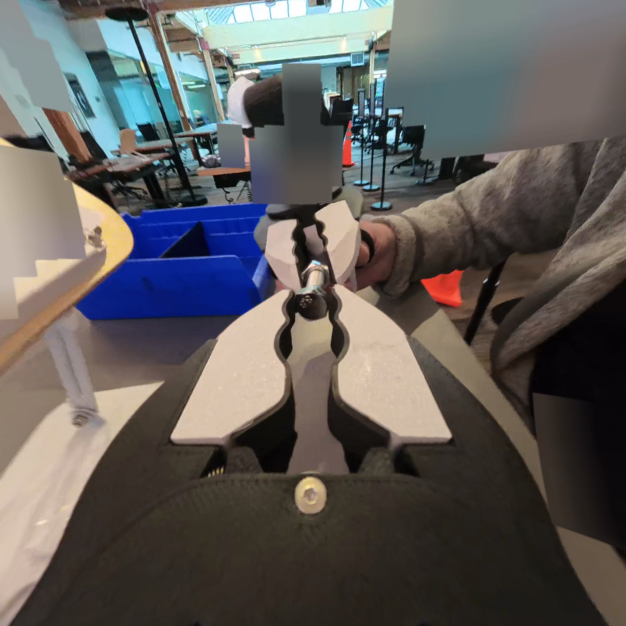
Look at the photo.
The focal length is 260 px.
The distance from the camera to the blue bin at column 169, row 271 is 33.0 cm.
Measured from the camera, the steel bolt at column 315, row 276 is 14.7 cm away.
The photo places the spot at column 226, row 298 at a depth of 36.1 cm.
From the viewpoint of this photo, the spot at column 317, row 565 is 4.1 cm away.
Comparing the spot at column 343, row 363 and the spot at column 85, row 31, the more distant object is the spot at column 85, row 31.
